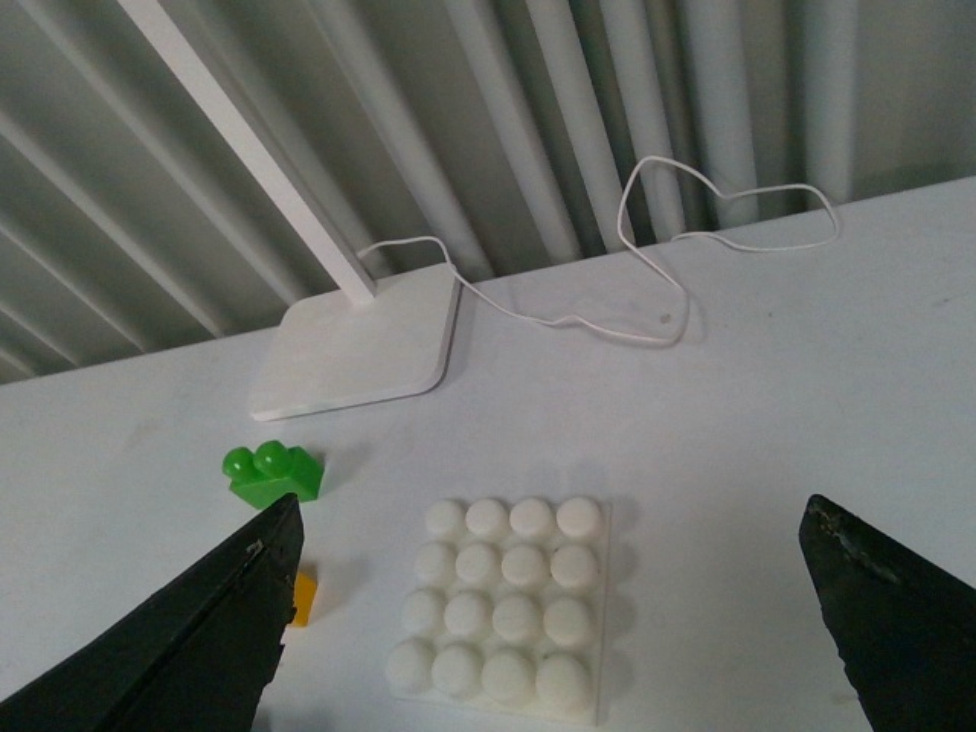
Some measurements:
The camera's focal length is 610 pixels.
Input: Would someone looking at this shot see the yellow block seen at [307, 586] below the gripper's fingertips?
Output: yes
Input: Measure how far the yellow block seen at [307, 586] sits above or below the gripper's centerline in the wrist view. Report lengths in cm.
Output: 27.7 cm down
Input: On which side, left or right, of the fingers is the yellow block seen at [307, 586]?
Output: left
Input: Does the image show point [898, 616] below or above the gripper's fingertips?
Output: below
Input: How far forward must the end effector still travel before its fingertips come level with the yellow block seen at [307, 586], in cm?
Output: 22.0 cm
